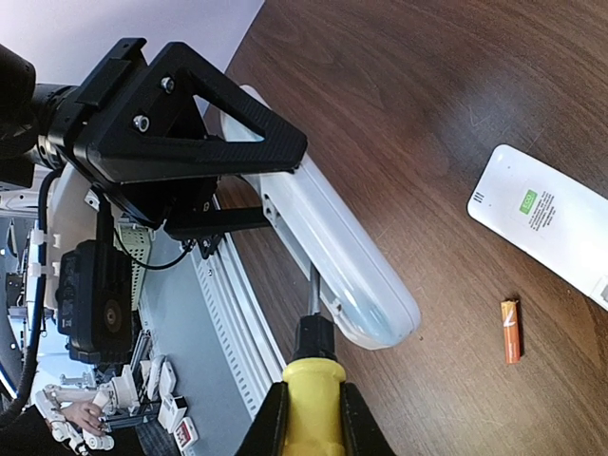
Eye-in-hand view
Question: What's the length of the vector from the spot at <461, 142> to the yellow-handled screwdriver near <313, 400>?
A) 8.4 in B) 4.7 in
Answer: A)

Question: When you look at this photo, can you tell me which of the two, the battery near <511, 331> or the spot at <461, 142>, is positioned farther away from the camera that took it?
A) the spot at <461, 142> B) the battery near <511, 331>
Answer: A)

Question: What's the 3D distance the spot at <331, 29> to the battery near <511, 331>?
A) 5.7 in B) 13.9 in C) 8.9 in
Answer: B)

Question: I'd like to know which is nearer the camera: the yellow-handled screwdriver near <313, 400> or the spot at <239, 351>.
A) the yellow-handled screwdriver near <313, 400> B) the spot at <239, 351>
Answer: A)

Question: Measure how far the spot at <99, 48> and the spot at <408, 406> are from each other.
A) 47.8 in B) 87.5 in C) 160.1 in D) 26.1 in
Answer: D)

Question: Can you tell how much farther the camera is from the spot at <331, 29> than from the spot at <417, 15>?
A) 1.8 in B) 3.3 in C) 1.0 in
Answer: B)

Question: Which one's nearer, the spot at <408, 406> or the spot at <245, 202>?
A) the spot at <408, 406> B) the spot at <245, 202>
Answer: A)

